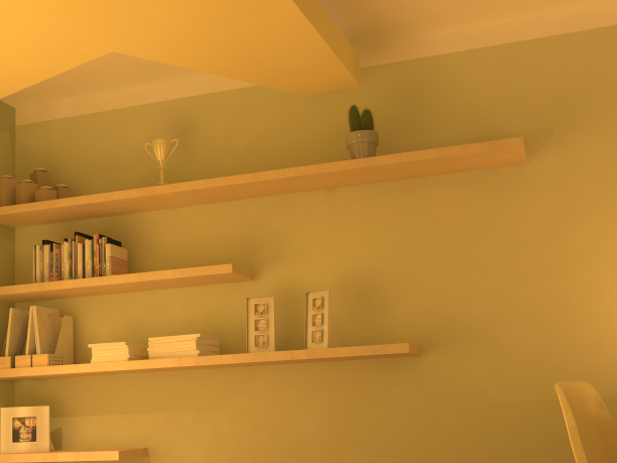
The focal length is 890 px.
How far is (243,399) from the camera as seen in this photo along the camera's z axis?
4138mm

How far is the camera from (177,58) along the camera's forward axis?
363 centimetres

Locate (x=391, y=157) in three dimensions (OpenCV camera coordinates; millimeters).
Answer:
(350, -311, 3837)

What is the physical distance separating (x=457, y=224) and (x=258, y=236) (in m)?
0.93

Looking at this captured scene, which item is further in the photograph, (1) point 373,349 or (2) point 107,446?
(2) point 107,446

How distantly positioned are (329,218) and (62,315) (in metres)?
1.47

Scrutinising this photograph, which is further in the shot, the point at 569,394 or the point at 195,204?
the point at 195,204

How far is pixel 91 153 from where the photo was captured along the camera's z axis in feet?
15.1

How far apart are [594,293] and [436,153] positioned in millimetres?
876

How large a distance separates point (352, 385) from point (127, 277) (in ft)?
3.74

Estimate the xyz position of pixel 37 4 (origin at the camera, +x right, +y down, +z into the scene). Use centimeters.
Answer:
(-94, -79, 309)

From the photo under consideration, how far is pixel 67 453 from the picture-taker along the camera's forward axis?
13.2 feet

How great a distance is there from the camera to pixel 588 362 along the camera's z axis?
377cm

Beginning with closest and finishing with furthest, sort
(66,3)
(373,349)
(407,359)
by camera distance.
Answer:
(66,3), (373,349), (407,359)

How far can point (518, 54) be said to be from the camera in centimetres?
407

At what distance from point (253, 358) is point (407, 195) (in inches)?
40.2

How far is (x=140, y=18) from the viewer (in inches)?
128

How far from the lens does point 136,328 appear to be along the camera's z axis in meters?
4.35

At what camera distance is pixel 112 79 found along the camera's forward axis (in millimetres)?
4466

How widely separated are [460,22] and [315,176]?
0.95 metres

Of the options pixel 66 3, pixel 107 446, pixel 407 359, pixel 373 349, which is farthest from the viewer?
pixel 107 446

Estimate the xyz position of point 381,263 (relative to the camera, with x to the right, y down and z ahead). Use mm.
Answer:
(328, 147, 4074)

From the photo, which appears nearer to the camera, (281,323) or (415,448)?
(415,448)
